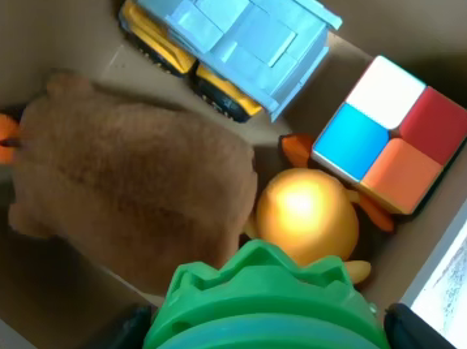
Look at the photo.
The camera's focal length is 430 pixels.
Prompt: The brown plush animal width, in cm?
Response: 6.4

Prompt: Planning a pinch grasp: is the cube @ 399,179 narrower than the 1.2 centimeters finger gap? (Y/N)
Response: N.

Prompt: Please report the distance between the lens and the brown plush animal. Measure in cm.
Response: 15.1

Prompt: From the image, estimate how long the brown plush animal really is. Measure in cm.
Response: 9.7

Prompt: How far back from the lens is the cube @ 399,179, in cm?
Response: 16.9

